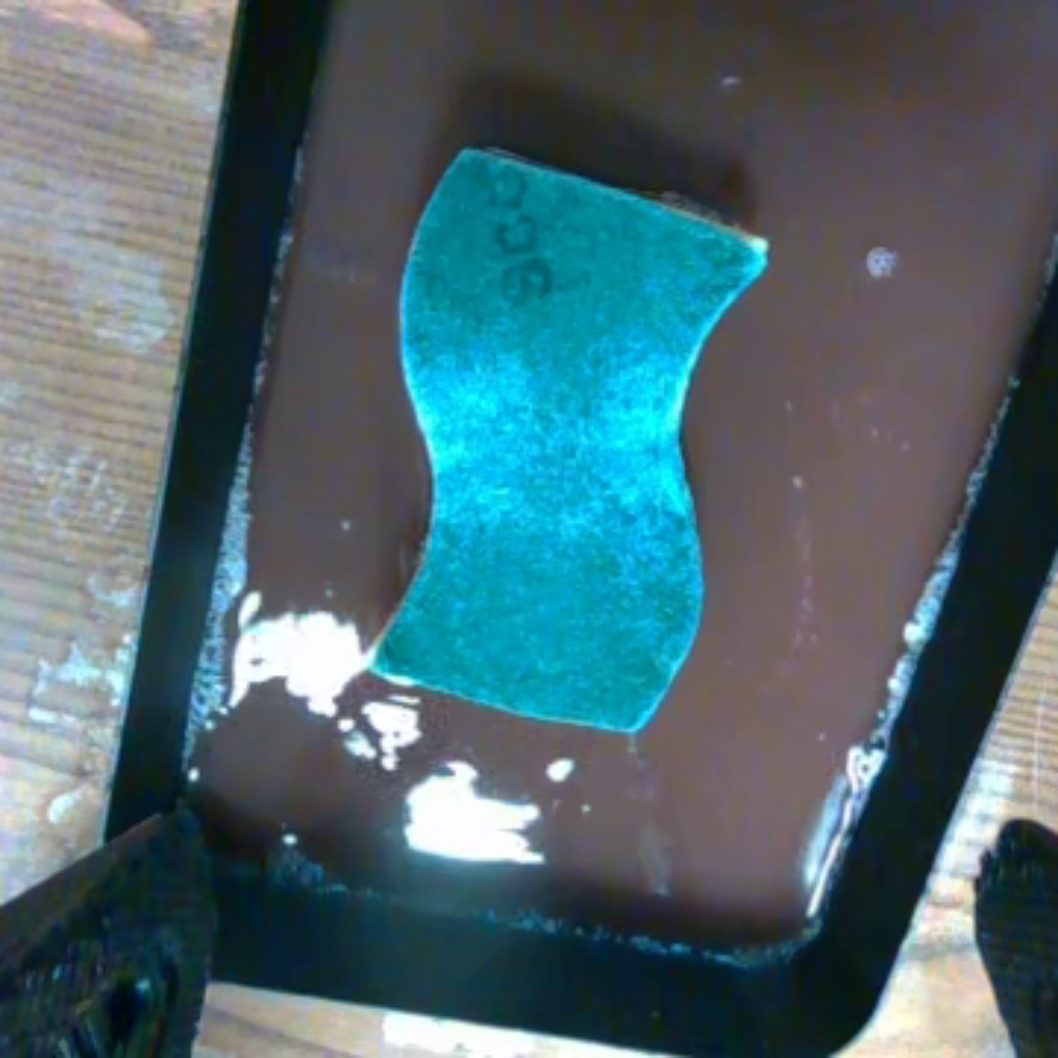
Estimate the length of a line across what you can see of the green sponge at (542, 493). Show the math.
Real span: about 11.5 cm
Endpoints: (502, 708), (600, 182)
Apparent span = sqrt((600 - 502)^2 + (708 - 182)^2) = 535 px
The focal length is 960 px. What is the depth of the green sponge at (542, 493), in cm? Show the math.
Depth = focal length * real span / apparent span = 960 * 11.5 / 535 = 20.6 cm
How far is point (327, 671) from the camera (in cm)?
23.8
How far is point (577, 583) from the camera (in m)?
0.21
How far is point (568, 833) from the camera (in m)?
0.26
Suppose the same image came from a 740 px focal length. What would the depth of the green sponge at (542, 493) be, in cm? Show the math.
Depth = focal length * real span / apparent span = 740 * 11.5 / 535 = 15.9 cm
